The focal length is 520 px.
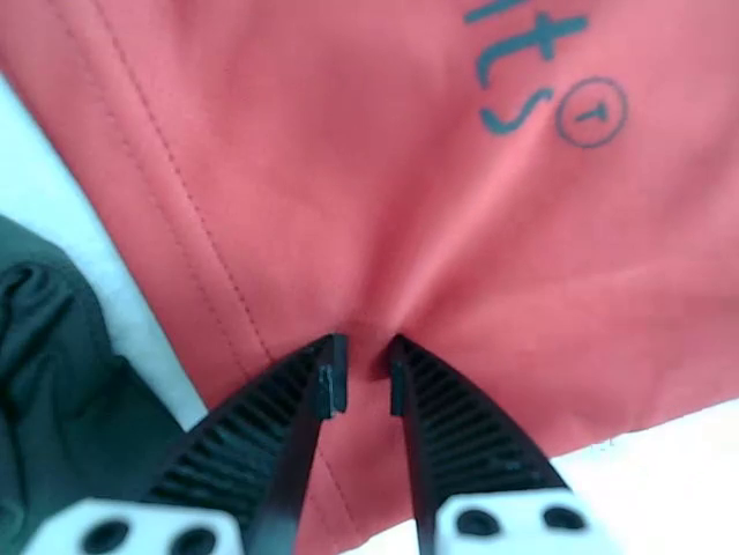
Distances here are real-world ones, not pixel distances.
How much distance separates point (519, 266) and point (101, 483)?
98 millimetres

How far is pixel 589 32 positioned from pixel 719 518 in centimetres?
12.6

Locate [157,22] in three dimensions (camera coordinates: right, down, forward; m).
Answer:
(-0.038, -0.045, 0.094)

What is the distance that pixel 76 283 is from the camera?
0.334 feet

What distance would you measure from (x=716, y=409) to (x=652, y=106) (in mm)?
73

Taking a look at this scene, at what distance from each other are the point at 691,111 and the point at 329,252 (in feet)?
0.26

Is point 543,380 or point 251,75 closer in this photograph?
point 251,75

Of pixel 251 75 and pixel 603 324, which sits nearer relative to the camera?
pixel 251 75

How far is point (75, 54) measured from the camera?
94 mm

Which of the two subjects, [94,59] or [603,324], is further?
[603,324]

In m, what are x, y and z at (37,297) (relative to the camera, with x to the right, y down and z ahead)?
(-0.063, 0.004, 0.100)

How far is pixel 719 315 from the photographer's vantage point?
0.12 metres

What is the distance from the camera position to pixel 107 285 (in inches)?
4.36

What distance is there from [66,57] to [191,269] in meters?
0.04

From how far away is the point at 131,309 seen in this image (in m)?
0.11

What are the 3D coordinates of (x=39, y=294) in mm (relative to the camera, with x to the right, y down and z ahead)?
(-63, 3, 100)

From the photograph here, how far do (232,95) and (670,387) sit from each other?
11.6 cm

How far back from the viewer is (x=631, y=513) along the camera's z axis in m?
0.14

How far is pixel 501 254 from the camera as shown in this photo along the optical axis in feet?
0.37

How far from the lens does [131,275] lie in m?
0.11

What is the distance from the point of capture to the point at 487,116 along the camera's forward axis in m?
0.10
